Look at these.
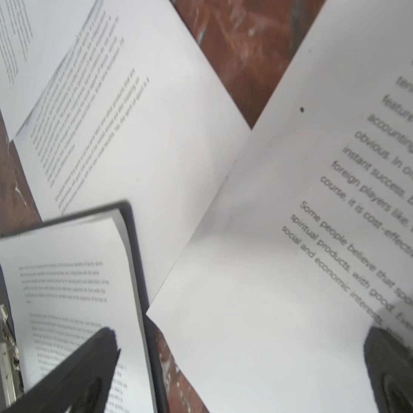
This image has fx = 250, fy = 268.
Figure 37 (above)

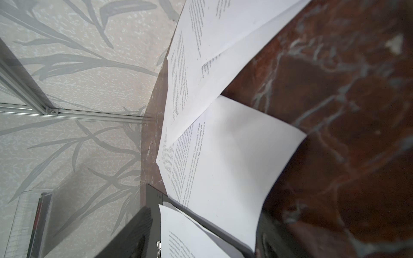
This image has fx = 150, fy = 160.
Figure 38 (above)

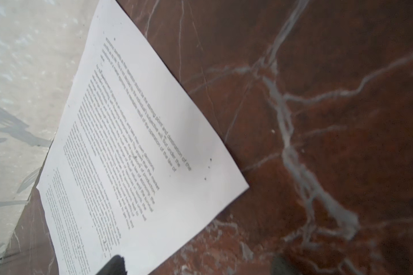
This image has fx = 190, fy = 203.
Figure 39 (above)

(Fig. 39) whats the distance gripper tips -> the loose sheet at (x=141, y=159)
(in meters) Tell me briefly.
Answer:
Roughly 0.088 m.
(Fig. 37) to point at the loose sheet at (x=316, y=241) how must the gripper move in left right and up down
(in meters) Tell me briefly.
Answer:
You'd go 0.033 m to the right and 0.026 m up.
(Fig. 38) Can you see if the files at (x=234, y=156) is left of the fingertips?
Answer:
no
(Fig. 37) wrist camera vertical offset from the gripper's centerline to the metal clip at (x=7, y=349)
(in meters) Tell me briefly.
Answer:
Around 0.170 m down, I think.
